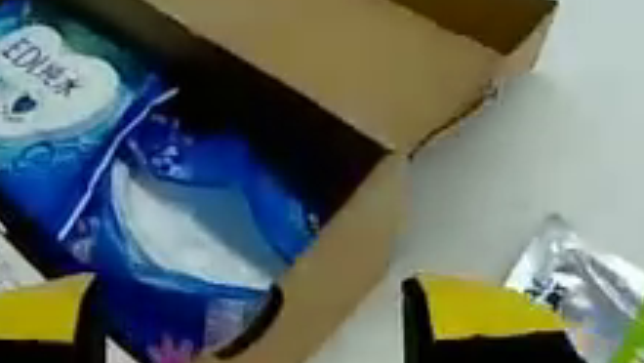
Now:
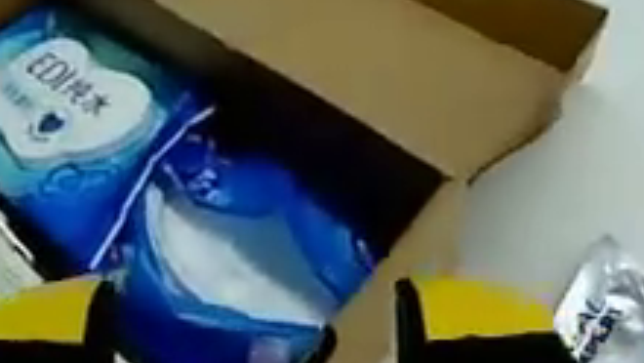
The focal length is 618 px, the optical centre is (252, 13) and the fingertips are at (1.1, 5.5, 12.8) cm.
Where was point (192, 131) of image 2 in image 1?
[156, 110]
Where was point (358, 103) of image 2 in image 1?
[312, 85]
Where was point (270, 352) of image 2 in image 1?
[225, 314]
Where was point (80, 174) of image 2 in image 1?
[52, 150]
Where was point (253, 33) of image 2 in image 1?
[217, 21]
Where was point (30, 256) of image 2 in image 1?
[3, 228]
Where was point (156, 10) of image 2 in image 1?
out of view
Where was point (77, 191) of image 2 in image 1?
[49, 167]
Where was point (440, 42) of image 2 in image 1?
[393, 29]
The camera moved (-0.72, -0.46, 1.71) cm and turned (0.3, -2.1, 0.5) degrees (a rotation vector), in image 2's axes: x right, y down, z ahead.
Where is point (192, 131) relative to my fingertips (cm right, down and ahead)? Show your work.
Same point in image 1: (156, 110)
Lens distortion: small
With the camera's turn undone = (156, 110) rotated by (-0.3, 2.1, -0.5) degrees = (180, 114)
Disparity in y = 114 − 131 = -17 px
Pixels from centre = 114 − 13 = 101 px
Depth = (focal length × move down − pixels from centre × move ahead) / disparity = (618 × (-0.46) − 101 × 1.71) / (-17) = (-284.28 − 172.71) / (-17) = -456.99 / (-17) = 26.9 cm
Right of the camera = (x − centre x) × depth / focal length = (192 − 252) × 26.9 / 618 = -2.6 cm
Down from the camera = (y − centre y) × depth / focal length = (131 − 13) × 26.9 / 618 = 5.1 cm
Offset = (right, down, depth) − fingertips = (-2.6, 5.1, 26.9) − (1.1, 5.5, 12.8) = (-3.7, -0.4, 14.1) cm
Between the fingers? no
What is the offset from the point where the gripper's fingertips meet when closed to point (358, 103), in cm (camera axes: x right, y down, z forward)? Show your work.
Same point in image 1: (312, 85)
Lens distortion: too large to triangulate
Depth by eye ≈ 21.6 cm
Right of the camera = (x − centre x) × depth / focal length = (358 − 252) × 21.6 / 618 = 3.7 cm
Down from the camera = (y − centre y) × depth / focal length = (103 − 13) × 21.6 / 618 = 3.1 cm
Offset = (right, down, depth) − fingertips = (3.7, 3.1, 21.6) − (1.1, 5.5, 12.8) = (2.6, -2.4, 8.8) cm
Between the fingers? no
